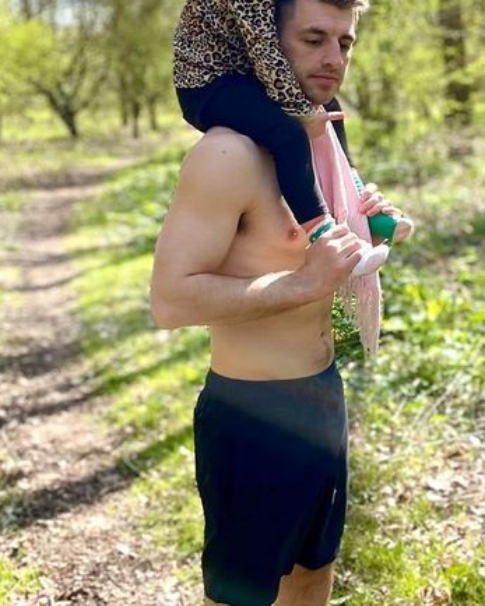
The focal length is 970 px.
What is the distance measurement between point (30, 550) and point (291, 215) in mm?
2866

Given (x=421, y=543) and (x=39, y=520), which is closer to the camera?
(x=421, y=543)

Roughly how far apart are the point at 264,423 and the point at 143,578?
7.33 ft

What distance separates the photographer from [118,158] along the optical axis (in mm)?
28215

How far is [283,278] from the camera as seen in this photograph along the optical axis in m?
2.17

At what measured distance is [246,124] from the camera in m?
2.15

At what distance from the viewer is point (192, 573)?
431cm

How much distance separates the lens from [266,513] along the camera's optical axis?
92.4 inches

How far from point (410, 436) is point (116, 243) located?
8.32m

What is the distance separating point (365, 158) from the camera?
45.3 feet

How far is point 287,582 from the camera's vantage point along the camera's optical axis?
2.68 metres

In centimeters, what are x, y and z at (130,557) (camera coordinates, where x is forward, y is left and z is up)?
(453, 48, -110)

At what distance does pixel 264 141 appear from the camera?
2.16m

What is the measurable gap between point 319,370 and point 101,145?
101 ft

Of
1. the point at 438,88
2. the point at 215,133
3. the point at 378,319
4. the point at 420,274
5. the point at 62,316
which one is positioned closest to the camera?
the point at 215,133

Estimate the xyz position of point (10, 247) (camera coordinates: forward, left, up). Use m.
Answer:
(12.91, 3.01, 0.75)

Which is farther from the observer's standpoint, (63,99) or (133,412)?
(63,99)

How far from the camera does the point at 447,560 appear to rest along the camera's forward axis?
3.90 meters

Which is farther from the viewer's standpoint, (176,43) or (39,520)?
(39,520)

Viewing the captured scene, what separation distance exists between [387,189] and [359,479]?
762cm

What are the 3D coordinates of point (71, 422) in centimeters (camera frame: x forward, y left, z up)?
(640, 107, -73)

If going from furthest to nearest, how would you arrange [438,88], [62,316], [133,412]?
[438,88], [62,316], [133,412]

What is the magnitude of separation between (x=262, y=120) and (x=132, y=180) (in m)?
17.0
